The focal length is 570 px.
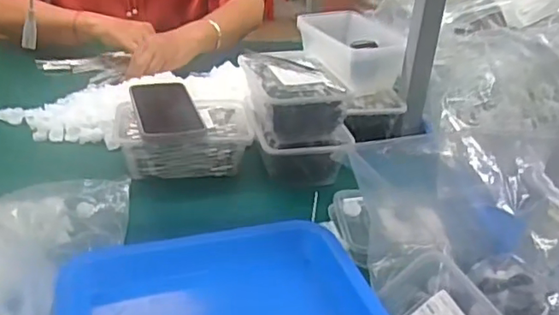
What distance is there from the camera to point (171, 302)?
527mm

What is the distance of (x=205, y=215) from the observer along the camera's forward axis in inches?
26.69

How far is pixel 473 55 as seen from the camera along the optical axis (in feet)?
2.579

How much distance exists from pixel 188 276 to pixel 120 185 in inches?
6.70

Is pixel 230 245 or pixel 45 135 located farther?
pixel 45 135

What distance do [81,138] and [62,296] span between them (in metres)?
0.349

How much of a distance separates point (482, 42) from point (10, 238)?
631 mm

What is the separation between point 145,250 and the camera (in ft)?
1.799

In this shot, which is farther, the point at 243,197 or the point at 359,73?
the point at 359,73

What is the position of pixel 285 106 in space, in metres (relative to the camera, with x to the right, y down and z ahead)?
(0.006, -0.059, 0.668)

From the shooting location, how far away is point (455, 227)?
63.8 cm

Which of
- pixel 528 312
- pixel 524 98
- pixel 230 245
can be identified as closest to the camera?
pixel 528 312

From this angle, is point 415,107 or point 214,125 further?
point 415,107

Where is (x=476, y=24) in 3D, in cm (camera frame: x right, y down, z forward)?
(28.5, -19.2, 82.5)

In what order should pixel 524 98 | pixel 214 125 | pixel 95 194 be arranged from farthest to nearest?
1. pixel 524 98
2. pixel 214 125
3. pixel 95 194

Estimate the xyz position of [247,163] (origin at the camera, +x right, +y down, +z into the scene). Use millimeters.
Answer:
(-42, 7, 753)

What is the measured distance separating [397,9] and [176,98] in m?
0.386

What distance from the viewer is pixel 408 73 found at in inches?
31.91

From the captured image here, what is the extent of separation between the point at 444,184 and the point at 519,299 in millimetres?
197

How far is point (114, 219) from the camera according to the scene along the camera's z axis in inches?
24.90

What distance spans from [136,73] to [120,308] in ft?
1.583

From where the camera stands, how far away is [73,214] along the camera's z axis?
631 mm

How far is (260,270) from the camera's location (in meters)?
0.557
